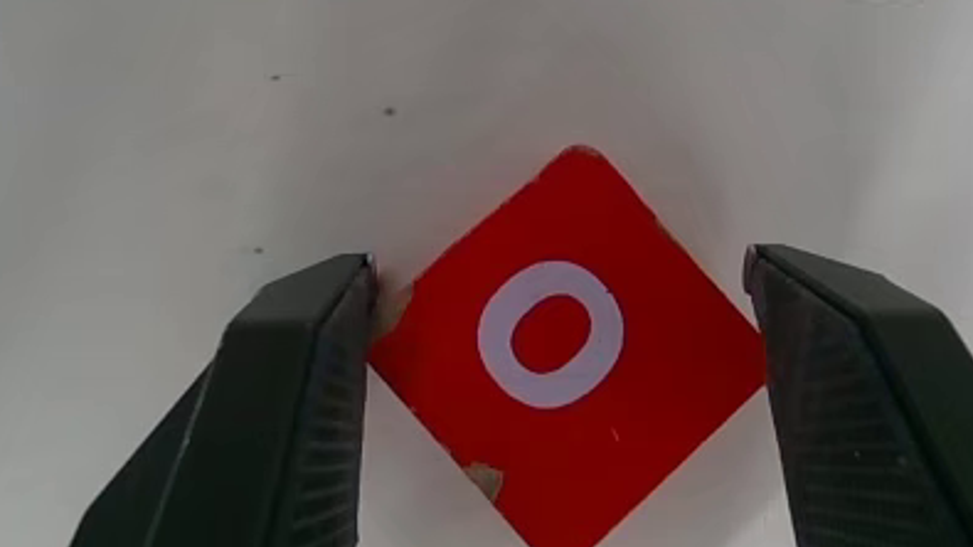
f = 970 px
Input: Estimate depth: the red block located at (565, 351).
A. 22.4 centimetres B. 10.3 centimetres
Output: B.
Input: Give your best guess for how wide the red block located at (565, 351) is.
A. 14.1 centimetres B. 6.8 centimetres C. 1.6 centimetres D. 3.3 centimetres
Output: D.
